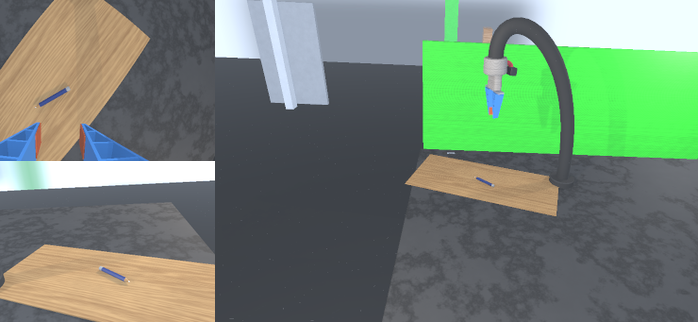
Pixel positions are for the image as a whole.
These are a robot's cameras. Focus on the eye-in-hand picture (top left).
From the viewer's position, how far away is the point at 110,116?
1.371ft

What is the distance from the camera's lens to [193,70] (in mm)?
489

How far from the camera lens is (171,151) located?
0.478 metres

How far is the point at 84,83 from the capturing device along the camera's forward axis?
0.394 m

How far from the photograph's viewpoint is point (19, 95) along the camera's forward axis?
1.158 ft

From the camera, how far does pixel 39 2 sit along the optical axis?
1.189 feet

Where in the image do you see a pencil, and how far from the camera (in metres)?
(53,97), 0.366 metres

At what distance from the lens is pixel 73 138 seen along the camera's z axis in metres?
0.391

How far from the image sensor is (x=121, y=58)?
1.373 feet
